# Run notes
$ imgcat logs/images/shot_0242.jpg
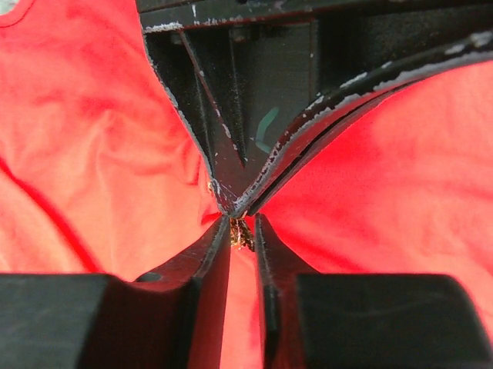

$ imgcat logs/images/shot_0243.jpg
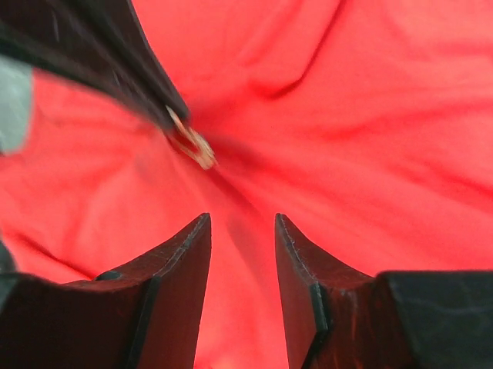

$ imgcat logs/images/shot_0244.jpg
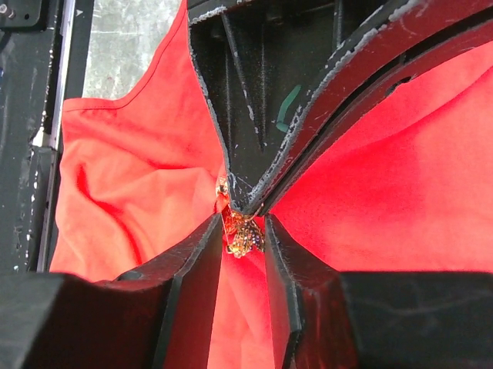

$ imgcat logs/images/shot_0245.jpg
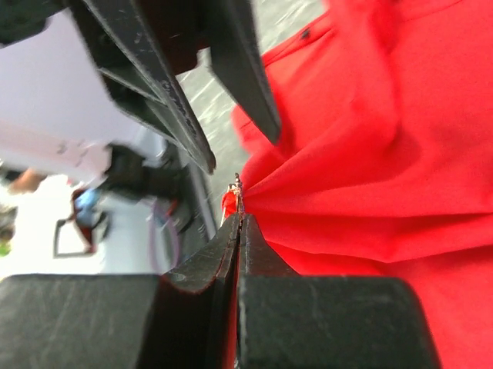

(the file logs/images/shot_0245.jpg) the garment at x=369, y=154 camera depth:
25.3 centimetres
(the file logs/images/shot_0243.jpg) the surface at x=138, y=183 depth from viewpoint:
24.6 centimetres
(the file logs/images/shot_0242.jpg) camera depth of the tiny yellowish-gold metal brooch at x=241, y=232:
14.3 centimetres
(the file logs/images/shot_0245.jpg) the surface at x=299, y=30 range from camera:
38.5 centimetres
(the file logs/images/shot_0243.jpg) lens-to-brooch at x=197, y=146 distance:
13.6 centimetres
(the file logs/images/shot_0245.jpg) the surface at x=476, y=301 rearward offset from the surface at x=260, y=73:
5.2 centimetres
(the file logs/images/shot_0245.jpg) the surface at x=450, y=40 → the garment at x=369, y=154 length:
11.3 centimetres
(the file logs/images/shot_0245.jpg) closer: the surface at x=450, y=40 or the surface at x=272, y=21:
the surface at x=450, y=40
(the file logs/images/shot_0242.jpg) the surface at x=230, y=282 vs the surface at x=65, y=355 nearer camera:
the surface at x=65, y=355
